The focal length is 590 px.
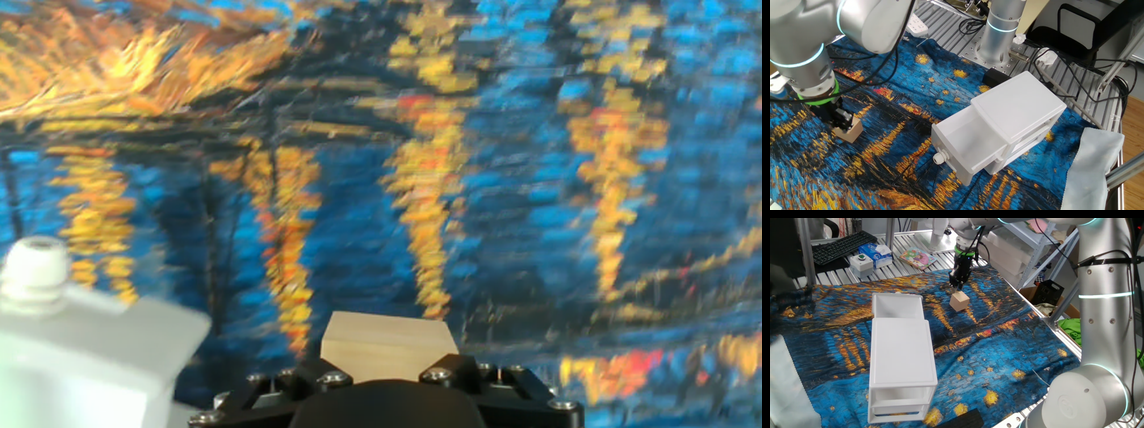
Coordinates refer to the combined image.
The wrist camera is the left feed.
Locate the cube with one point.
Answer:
(385, 344)

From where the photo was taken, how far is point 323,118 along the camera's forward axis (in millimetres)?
450

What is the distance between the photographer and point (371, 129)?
45.0cm

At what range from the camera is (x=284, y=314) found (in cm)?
48.0

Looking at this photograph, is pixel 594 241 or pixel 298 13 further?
pixel 594 241

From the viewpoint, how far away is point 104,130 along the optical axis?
0.45 metres

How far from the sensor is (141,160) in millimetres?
455

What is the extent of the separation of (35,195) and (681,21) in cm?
50.2

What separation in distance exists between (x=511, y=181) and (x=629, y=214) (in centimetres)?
9.9

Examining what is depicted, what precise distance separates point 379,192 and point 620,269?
0.20 metres

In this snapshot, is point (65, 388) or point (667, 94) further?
point (667, 94)

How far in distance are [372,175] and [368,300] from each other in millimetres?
101

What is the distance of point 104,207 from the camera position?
46.1 cm

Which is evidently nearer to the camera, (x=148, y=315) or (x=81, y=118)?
(x=148, y=315)

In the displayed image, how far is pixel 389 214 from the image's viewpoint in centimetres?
46.4

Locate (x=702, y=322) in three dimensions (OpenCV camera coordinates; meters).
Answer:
(0.264, 0.089, 0.485)

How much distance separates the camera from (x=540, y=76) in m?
0.44

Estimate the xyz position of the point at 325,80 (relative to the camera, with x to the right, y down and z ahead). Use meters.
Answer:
(-0.042, -0.100, 0.444)

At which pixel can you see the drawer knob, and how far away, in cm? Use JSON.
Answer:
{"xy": [32, 274], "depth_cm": 29.8}
